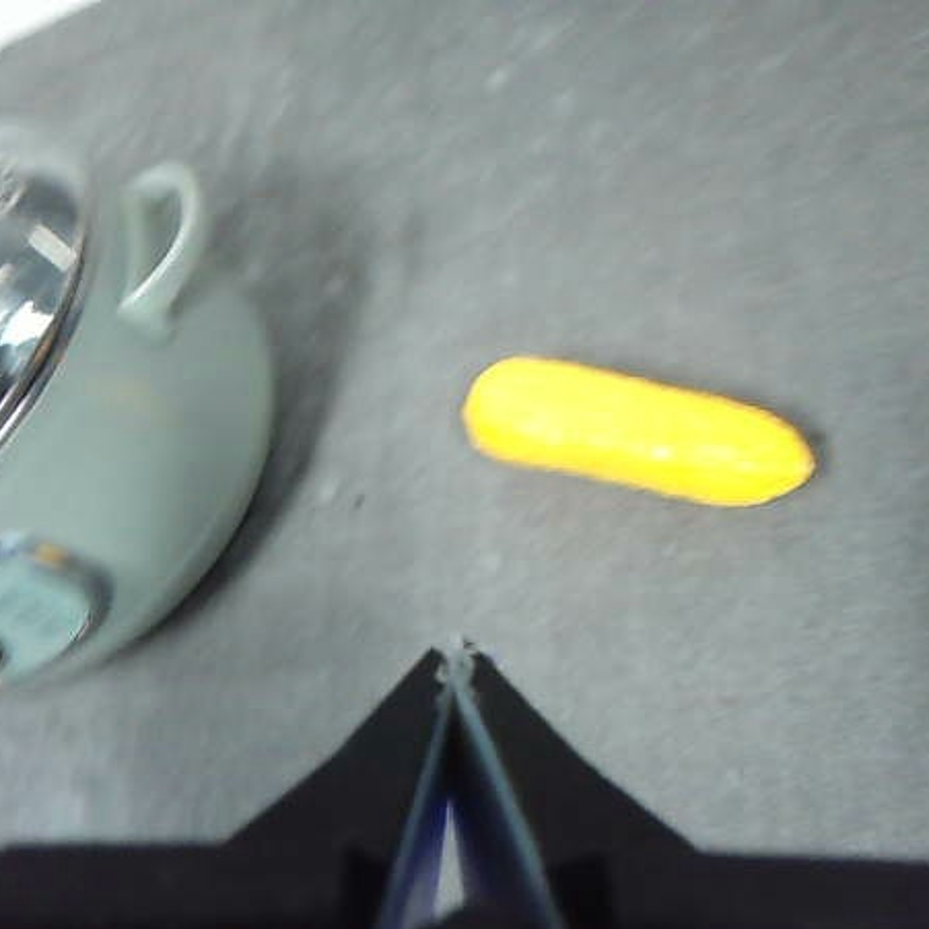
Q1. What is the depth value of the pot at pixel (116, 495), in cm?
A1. 36.3 centimeters

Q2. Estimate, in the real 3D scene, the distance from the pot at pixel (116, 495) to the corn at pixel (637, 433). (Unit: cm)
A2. 20.2 centimeters

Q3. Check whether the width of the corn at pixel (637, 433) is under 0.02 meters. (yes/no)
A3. no

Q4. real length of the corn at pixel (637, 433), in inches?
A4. 5.3 inches

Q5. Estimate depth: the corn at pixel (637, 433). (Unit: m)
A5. 0.337 meters

